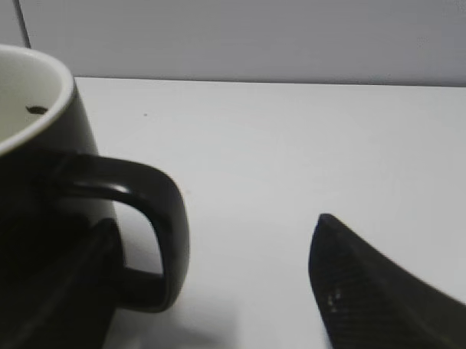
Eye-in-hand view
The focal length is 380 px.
Operator: What distance is the mug at (21, 176) from the camera at in inches?
Robot: 3.4
Operator: What is the fingertip distance to the handle at (160, 230) in inches?
Robot: 1.3
Operator: Does the mug at (21, 176) lie left or right of the jaws?
Robot: left
Operator: How much up-down offset separates the mug at (21, 176) from the TCP's approach line in the tool frame in inches? Use signs: + is down.
Robot: -1.4
